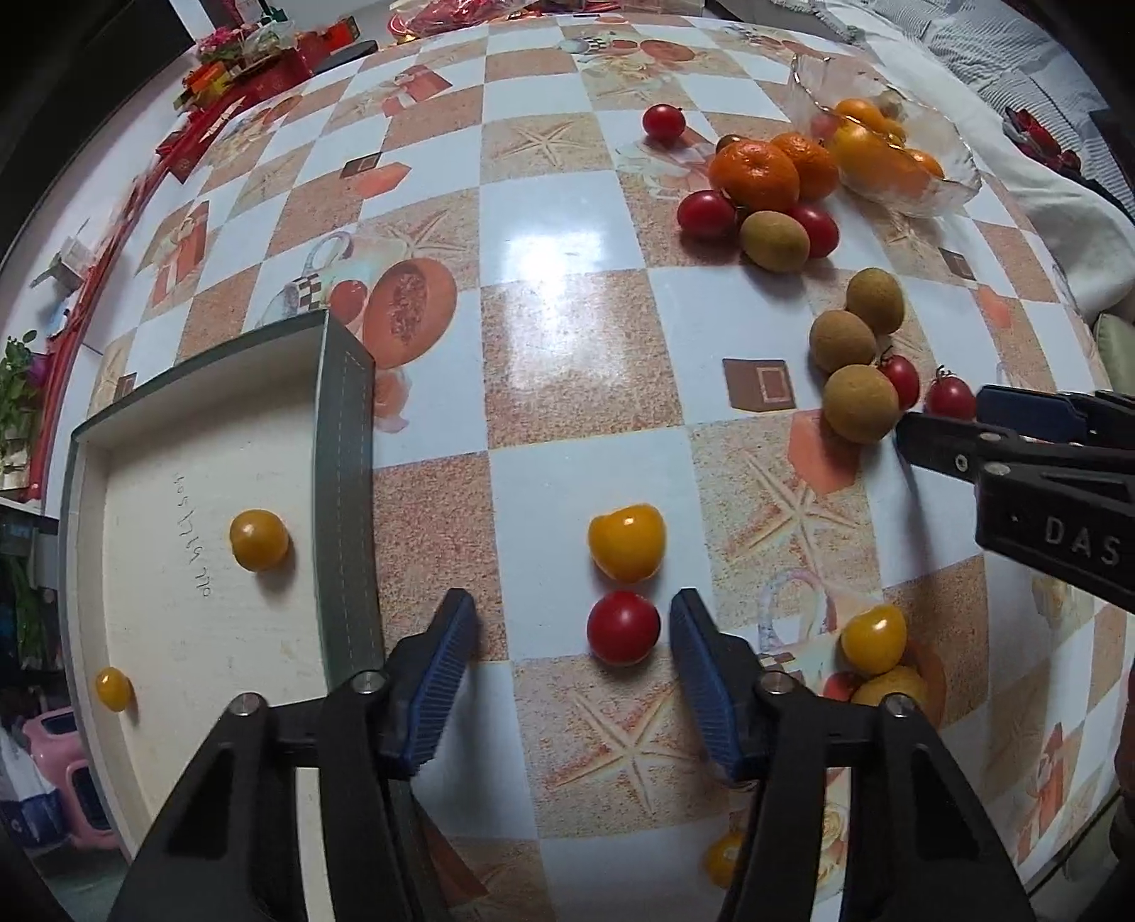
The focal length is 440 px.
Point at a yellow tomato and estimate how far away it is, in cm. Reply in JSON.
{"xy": [624, 539], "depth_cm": 11.1}
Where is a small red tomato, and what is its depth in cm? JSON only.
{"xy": [624, 625], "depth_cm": 10.9}
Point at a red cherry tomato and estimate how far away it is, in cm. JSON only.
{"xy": [664, 123], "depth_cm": 15.6}
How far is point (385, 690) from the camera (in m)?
0.072
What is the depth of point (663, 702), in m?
0.117
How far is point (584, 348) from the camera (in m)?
0.143
